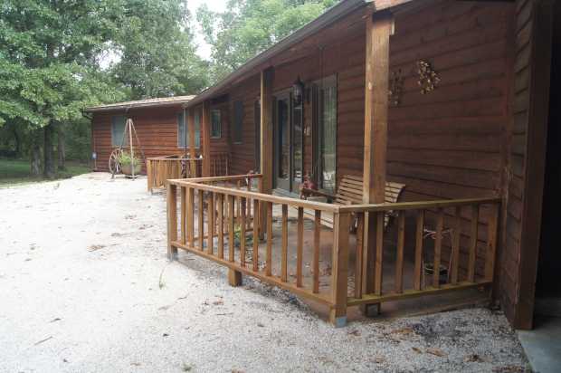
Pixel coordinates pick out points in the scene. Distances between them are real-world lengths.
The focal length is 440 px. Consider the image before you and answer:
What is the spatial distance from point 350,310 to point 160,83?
2219cm

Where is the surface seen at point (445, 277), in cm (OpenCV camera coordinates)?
(137, 76, 369)

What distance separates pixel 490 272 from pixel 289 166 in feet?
16.8

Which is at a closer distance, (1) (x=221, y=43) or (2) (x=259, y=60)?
(2) (x=259, y=60)

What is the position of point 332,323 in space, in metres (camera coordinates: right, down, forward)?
(0.34, 0.89, 2.89)

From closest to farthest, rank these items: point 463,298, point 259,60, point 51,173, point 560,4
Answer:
1. point 560,4
2. point 463,298
3. point 259,60
4. point 51,173

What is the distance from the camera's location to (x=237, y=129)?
37.7 feet

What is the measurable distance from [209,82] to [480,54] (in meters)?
25.3

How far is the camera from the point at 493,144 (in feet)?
11.0

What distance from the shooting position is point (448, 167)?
390cm

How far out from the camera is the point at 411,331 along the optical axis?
2801 millimetres

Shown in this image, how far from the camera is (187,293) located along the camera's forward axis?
3.62 meters

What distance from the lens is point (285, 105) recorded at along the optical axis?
8.25 meters

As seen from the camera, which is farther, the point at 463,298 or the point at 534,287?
the point at 463,298

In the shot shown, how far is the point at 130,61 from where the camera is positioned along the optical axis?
2319cm

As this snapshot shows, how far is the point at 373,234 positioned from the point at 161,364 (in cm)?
152

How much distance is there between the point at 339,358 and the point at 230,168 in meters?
10.0

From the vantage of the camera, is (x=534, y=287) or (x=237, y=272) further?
(x=237, y=272)

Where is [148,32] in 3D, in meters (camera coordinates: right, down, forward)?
(-5.94, -6.96, 20.05)

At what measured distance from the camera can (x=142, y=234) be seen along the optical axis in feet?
19.2

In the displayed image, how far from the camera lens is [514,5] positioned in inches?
120

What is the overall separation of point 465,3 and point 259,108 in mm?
6219

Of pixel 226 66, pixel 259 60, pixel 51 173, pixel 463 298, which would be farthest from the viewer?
pixel 226 66
